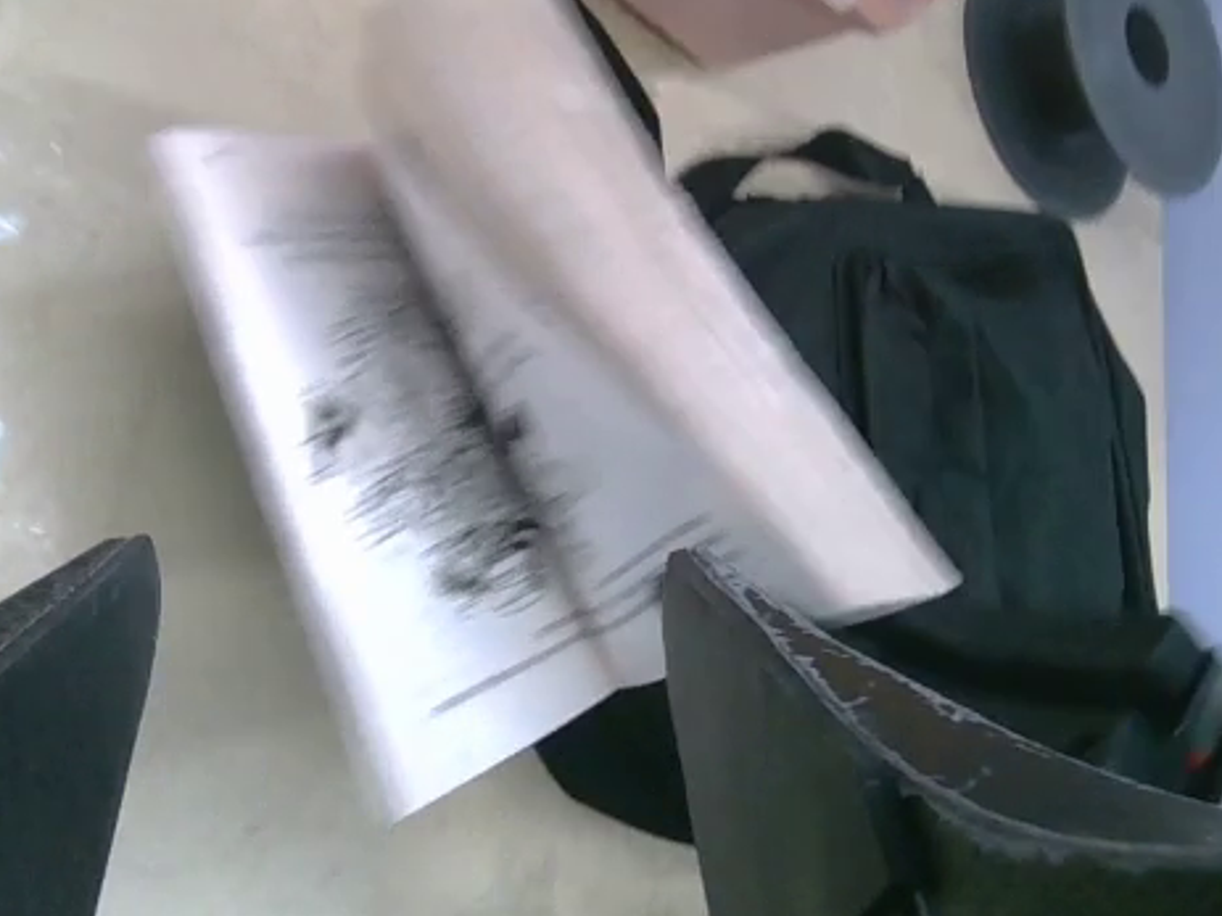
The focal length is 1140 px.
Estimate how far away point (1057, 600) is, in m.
0.548
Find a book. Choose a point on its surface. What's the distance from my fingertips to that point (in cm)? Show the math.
Where the fingertips would meet: pixel (409, 565), depth ≈ 14.8 cm
Book: pixel (531, 410), depth ≈ 31.4 cm
Forward = object depth - fingertip depth = 31.4 - 14.8 = 16.6 cm
Right of the fingertips ≈ 2.5 cm
Down from the fingertips ≈ -1.5 cm
Total distance = sqrt(forward^2 + right^2 + down^2) = sqrt(16.6^2 + 2.5^2 + (-1.5)^2) = 16.9 cm
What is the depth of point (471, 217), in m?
0.300
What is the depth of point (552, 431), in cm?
31.2
